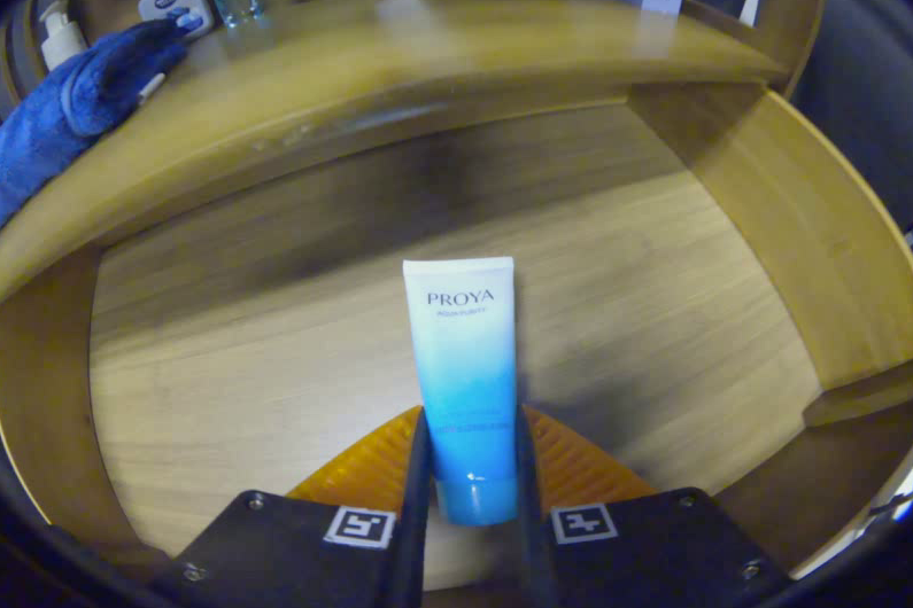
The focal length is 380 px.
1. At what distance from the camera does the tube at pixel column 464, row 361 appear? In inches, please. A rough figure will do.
About 5 in
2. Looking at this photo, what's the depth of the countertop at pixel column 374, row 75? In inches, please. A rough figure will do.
About 4 in
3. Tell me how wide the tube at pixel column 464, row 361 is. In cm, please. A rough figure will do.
About 3 cm
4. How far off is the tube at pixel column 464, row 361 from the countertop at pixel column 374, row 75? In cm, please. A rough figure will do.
About 12 cm
